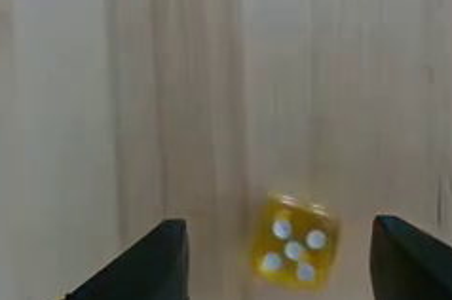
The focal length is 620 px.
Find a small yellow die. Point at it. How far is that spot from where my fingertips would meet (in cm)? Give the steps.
Where the fingertips would meet: at (296, 257), depth ≈ 10.9 cm
Small yellow die: at (299, 228), depth ≈ 11.6 cm
Ahead = object depth − fingertip depth = 11.6 − 10.9 = 0.7 cm
Right of the fingertips ≈ 0.1 cm
Down from the fingertips ≈ -0.4 cm
Straight-line distance = √(ahead² + right² + down²) = √(0.7² + 0.1² + (-0.4)²) = 0.8 cm
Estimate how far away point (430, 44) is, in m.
0.11
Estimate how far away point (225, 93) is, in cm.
11.6
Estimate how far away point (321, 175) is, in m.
0.12
